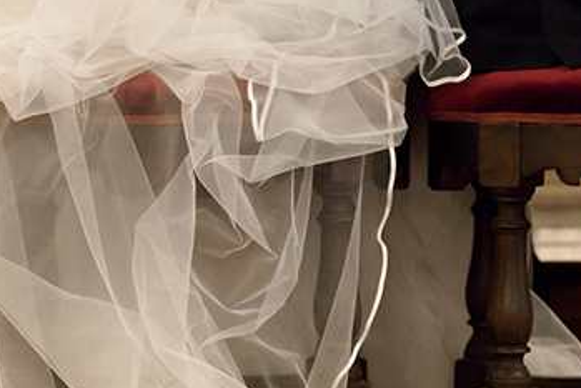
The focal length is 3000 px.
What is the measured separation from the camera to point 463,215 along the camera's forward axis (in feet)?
18.7

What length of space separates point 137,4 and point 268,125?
377mm

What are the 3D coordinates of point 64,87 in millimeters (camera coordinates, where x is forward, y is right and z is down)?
(4554, -344, -162)

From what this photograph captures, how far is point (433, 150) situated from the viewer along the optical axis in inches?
203

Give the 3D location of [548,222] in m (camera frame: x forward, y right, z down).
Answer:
(8.37, 0.72, 0.08)

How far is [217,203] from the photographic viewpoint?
15.6 feet

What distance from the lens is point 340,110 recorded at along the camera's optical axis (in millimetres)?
4636

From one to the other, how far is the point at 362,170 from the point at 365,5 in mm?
264

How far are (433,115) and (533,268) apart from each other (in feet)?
4.23

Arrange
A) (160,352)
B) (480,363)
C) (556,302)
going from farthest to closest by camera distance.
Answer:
(556,302) > (480,363) > (160,352)

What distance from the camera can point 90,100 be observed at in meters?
4.63

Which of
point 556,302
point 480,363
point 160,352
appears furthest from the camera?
point 556,302

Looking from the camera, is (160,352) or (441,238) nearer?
(160,352)

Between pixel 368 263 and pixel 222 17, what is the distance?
684 mm

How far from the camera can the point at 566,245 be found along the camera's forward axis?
6850mm

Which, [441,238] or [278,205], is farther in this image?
[441,238]

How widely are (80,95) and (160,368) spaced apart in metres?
0.43

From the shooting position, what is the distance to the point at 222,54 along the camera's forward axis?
4.59m

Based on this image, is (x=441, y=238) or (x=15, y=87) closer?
(x=15, y=87)

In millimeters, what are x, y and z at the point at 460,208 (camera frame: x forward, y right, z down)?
(5677, 322, 28)

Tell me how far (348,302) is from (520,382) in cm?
32

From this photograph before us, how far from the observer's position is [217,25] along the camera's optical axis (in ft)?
15.4

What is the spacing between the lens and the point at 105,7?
473 cm
